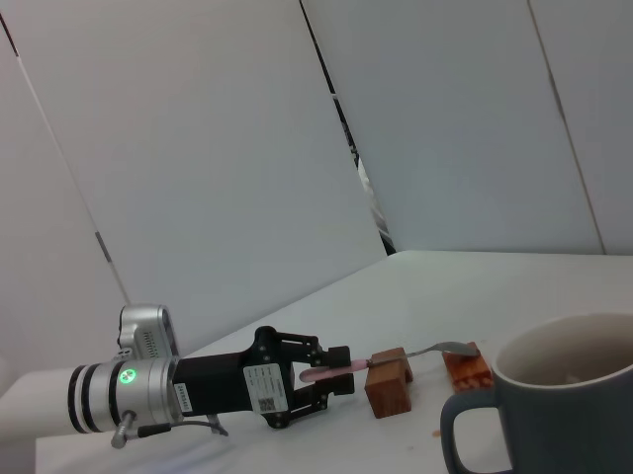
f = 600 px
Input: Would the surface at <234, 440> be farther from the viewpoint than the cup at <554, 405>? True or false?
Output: True
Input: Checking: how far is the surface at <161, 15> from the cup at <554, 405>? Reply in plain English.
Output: The surface at <161, 15> and the cup at <554, 405> sit about 782 mm from each other.
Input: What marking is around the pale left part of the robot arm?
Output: It has black bands running around it.
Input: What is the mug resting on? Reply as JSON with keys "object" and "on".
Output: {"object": "mug", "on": "white table"}
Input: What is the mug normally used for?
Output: It is used for drinking beverages such as coffee or tea.
